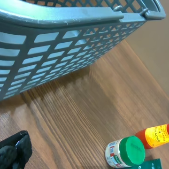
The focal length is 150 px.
Query: Next target the green-lidded jar at (125, 151): what gripper-frame move gets the fingertips there?
Result: 4.8 centimeters right / 21.6 centimeters down / 17.3 centimeters forward
Query: Quick one: is the sauce bottle at (158, 134) leftward of the tool tip? Write 1 for yes and 0 for no.
Result: 0
Query: Along the gripper's axis, how far is the sauce bottle at (158, 134) ahead of the jaws?
Result: approx. 26.1 centimeters
